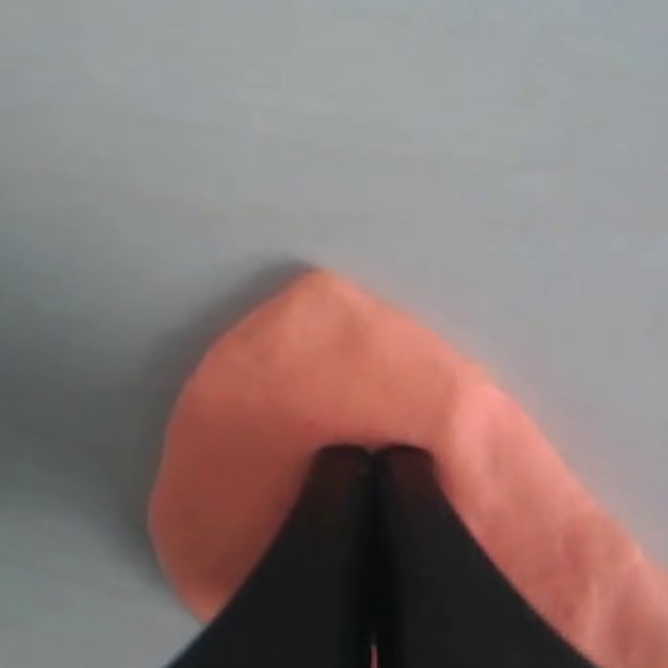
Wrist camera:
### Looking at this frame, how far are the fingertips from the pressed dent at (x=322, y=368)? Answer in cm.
2.8

